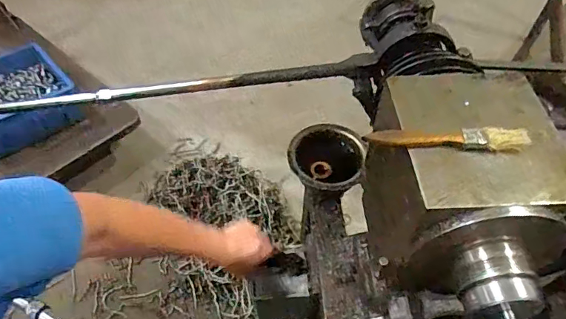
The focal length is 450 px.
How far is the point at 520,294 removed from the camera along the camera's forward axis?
1.276ft

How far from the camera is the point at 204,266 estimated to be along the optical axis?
1.422 meters

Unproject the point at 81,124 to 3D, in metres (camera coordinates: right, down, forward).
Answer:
(-0.681, -0.119, 1.517)

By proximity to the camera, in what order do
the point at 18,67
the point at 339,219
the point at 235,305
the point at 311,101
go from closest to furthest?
the point at 339,219
the point at 235,305
the point at 18,67
the point at 311,101

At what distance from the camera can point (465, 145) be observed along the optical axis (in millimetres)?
424

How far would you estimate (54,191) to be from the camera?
1.243 ft

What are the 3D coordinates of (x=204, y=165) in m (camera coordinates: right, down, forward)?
(-0.279, 0.023, 1.603)

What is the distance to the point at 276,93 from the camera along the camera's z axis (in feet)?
6.671

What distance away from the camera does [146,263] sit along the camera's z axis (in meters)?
1.447

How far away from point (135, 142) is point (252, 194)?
2.006 ft

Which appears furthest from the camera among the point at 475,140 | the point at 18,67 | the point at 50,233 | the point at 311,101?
the point at 311,101

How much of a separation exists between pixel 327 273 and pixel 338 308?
2.16 inches

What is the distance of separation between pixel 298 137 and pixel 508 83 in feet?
1.214

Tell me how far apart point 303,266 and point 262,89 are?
144.2 centimetres

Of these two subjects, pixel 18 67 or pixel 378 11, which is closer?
pixel 378 11

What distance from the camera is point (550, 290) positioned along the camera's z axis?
645 millimetres

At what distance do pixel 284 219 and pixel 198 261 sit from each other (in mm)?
333

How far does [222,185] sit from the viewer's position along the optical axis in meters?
1.508

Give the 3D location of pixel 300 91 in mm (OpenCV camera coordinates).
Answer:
(78, -303, 2003)

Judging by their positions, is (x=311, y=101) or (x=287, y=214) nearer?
(x=287, y=214)

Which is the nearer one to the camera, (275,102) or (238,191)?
(238,191)

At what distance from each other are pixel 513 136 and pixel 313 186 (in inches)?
13.45

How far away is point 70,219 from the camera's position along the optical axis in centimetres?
37.9
